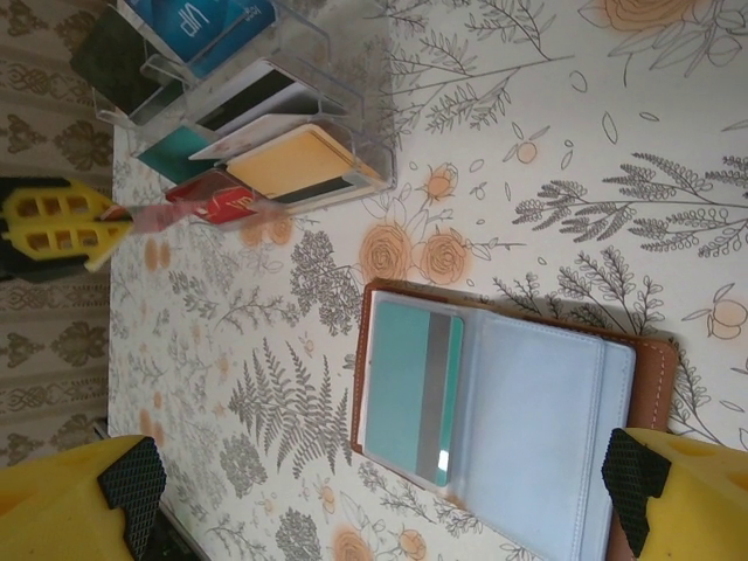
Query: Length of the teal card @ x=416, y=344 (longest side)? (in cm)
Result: Probably 8.8 cm.
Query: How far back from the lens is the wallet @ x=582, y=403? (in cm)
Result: 17.6 cm, roughly.
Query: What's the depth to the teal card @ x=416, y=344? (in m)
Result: Approximately 0.235 m.
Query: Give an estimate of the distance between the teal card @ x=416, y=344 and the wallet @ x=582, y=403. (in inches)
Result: That's roughly 3.4 in.
